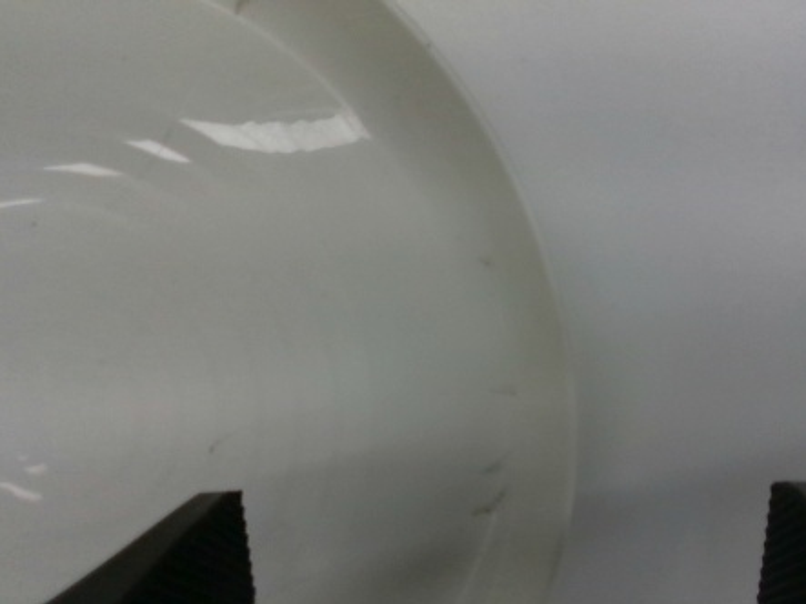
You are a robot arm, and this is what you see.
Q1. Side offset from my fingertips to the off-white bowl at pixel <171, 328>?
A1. left: 2.4 inches

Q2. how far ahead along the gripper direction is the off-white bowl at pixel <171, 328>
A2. roughly 1.3 inches

